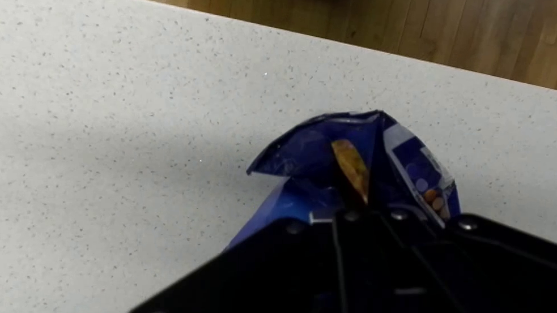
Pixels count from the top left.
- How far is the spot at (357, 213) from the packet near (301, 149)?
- Approximately 1.8 in.
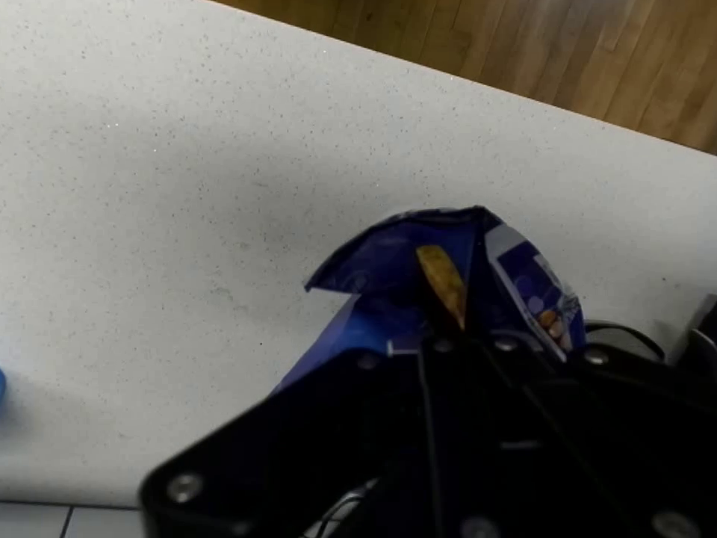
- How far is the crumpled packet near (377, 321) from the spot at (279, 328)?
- Approximately 19.3 in.
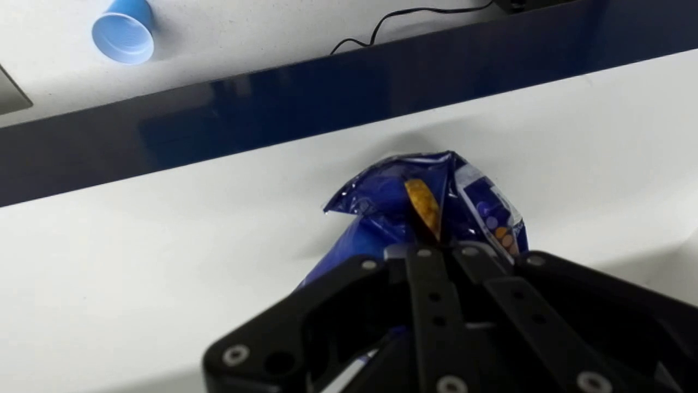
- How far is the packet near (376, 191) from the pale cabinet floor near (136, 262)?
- Approximately 6.3 in.
